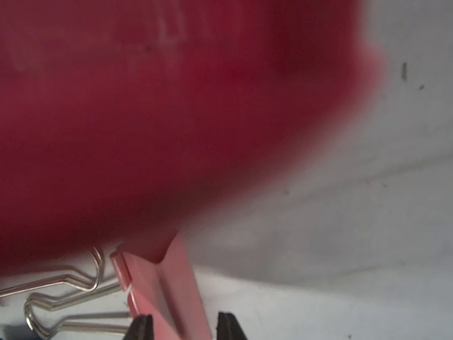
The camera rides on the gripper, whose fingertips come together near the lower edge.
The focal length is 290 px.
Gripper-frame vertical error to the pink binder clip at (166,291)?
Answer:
Up: 0.3 centimetres.
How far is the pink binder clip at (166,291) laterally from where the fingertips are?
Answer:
Left: 0.8 centimetres.
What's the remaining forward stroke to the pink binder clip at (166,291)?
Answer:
1.2 centimetres.
